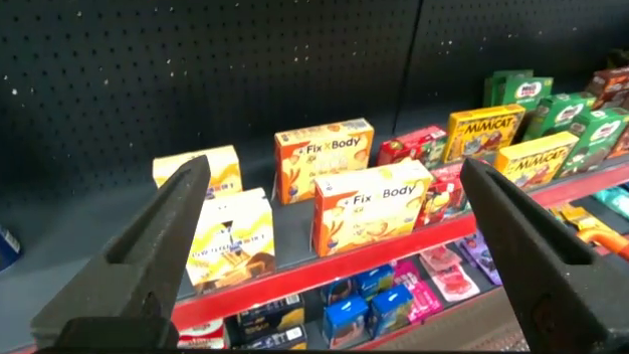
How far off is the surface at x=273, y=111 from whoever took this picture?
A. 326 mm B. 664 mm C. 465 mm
B.
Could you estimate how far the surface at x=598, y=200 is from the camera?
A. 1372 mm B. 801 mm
A.
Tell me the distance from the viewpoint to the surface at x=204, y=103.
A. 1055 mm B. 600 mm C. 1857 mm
B.
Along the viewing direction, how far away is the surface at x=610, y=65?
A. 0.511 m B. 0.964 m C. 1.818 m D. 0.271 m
B.
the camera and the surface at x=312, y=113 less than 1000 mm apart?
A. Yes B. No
A.
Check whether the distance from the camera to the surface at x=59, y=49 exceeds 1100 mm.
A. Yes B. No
B.
